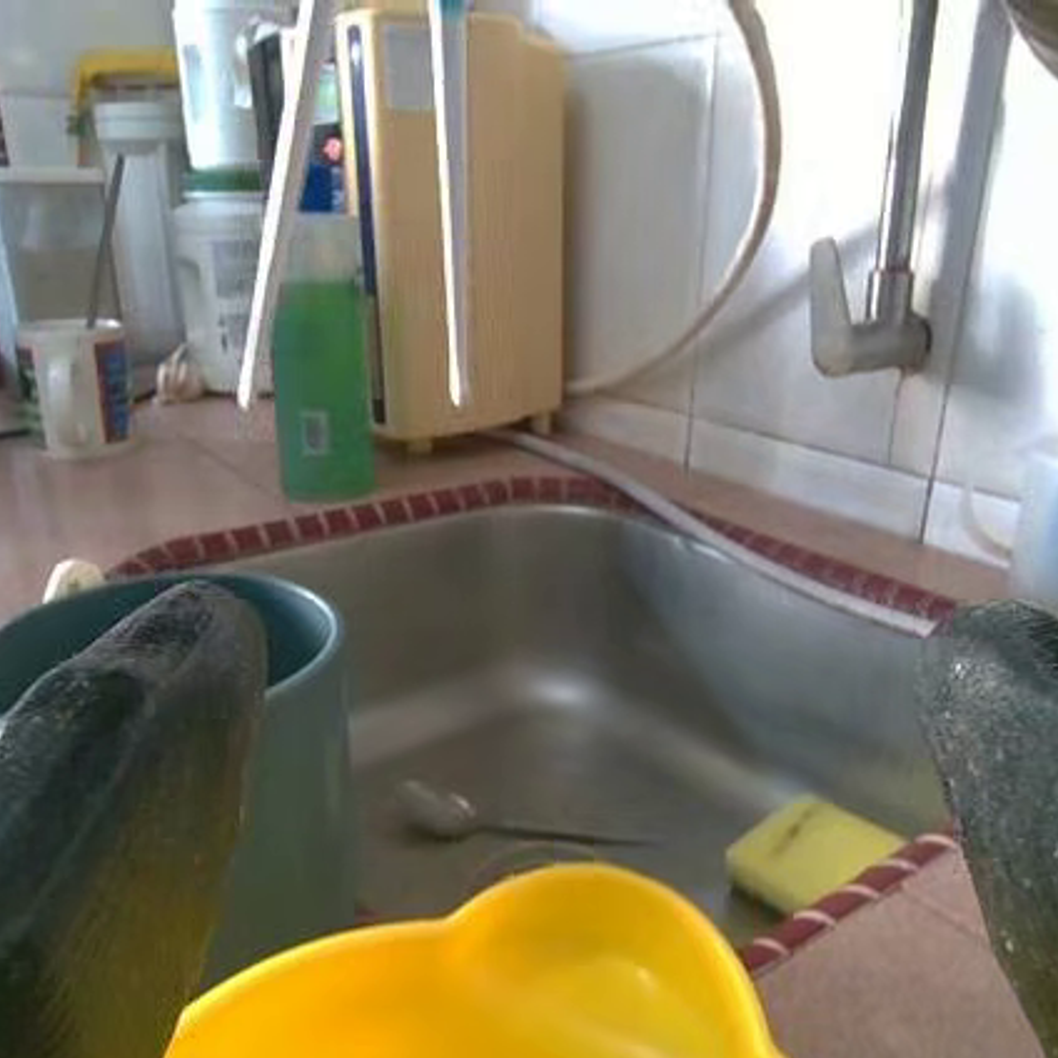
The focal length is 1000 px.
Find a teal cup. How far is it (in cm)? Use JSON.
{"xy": [295, 867], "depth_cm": 21.7}
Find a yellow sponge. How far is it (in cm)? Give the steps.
Position in the image: (809, 847)
Opposite edges: (745, 892), (860, 816)
Size in pixels = √((860 - 745)² + (892 - 816)²) = 138 px
Physical size ≈ 7.4 cm
Depth = focal length × physical size / size in pixels = 1000 × 7.4 / 138 = 53.6 cm
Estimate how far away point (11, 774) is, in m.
0.064
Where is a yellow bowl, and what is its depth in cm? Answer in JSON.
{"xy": [560, 1036], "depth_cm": 17.1}
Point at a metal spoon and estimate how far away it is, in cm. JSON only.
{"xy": [440, 812], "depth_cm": 58.8}
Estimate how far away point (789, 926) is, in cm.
28.4
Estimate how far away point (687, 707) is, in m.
0.632
